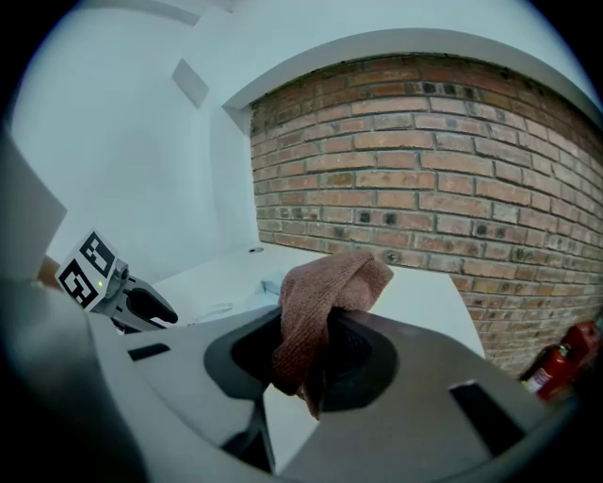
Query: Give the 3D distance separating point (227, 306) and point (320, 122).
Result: 24.5 in.
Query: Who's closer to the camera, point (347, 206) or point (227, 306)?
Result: Point (227, 306).
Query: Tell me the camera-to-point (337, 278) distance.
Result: 3.3 in.
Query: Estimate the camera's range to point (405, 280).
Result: 13.5 in.
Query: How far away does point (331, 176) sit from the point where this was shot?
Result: 17.9 in.
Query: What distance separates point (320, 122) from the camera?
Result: 16.4 in.
